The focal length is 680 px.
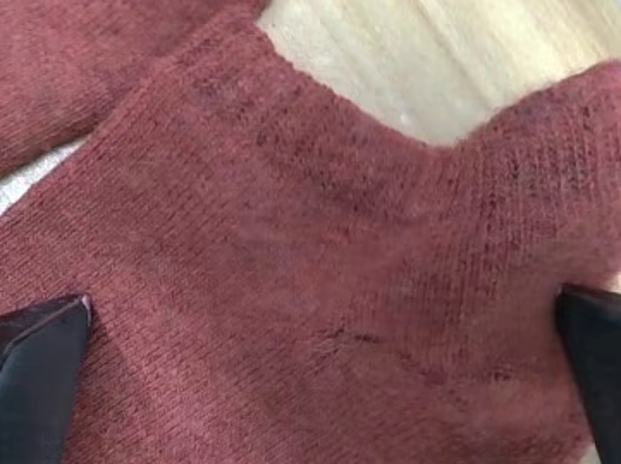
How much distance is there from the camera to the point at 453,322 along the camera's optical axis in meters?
0.102

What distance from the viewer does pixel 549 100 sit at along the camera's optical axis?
0.106m

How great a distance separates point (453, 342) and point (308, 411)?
0.079 ft

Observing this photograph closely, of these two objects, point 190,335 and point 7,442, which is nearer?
point 7,442

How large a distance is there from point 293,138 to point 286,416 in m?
0.043

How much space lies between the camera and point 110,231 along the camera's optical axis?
0.105 m

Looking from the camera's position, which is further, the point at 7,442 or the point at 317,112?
the point at 317,112

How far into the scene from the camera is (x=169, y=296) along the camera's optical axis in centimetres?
10.5

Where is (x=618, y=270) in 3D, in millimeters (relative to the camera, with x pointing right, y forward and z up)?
(47, 107, -6)

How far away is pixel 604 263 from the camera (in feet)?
0.340

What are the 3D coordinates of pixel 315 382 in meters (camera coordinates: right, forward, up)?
(0.001, 0.103, -0.023)

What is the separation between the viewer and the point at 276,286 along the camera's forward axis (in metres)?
0.104

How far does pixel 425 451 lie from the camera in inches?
4.03

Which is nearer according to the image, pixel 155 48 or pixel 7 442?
pixel 7 442

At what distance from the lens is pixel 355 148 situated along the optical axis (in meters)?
0.106

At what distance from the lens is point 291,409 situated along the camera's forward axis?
10.3 cm

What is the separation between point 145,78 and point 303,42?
0.092 ft

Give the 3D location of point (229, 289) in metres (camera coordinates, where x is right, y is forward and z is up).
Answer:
(-0.013, 0.105, -0.009)

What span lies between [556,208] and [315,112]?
0.039 m

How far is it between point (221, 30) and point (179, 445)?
0.067m

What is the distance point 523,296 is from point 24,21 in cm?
9.0
